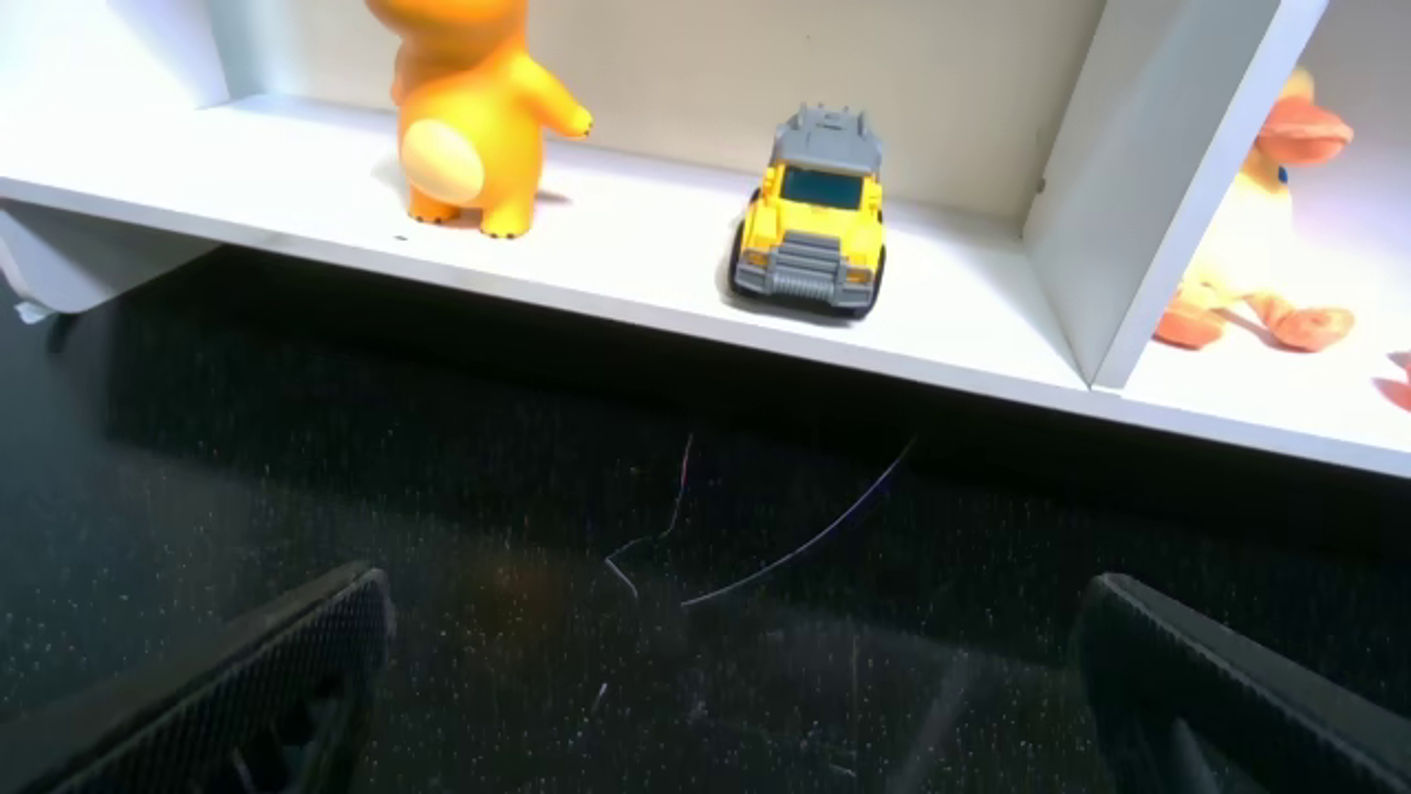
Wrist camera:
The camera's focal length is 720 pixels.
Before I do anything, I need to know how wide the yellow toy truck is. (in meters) I'd estimate 0.053 m.
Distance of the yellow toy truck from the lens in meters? Somewhere near 0.281 m.
